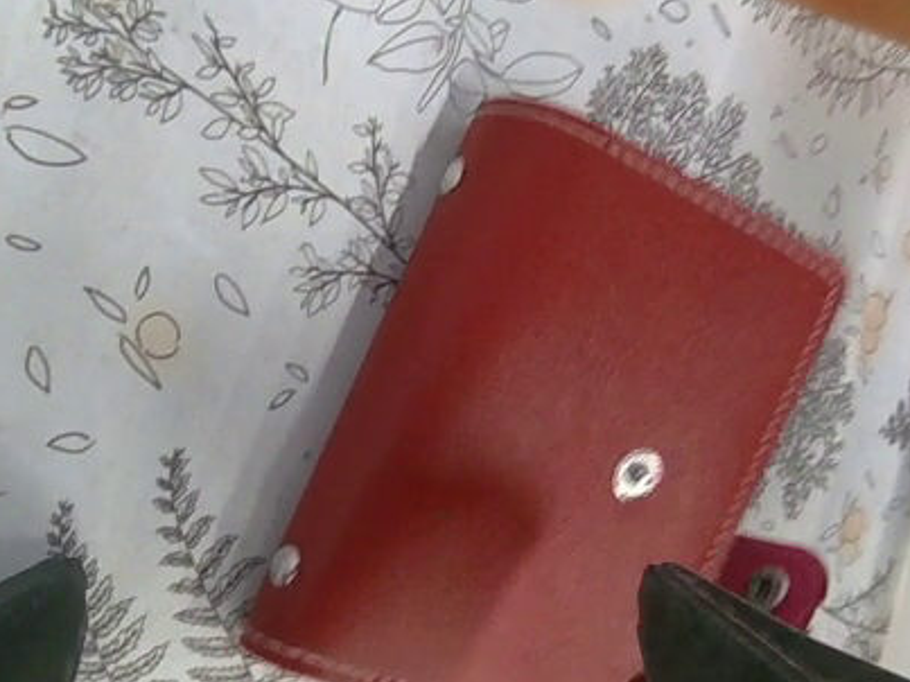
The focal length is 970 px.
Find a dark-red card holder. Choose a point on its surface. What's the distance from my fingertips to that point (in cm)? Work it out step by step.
Where the fingertips would meet: pixel (363, 580), depth ≈ 14.9 cm
Dark-red card holder: pixel (608, 317), depth ≈ 16.4 cm
Forward = object depth - fingertip depth = 16.4 - 14.9 = 1.5 cm
Right of the fingertips ≈ 4.1 cm
Down from the fingertips ≈ -4.2 cm
Total distance = √(forward² + right² + down²) = √(1.5² + 4.1² + (-4.2)²) = 6.1 cm
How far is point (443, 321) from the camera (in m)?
0.161
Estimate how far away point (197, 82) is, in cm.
15.0
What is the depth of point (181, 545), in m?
0.162
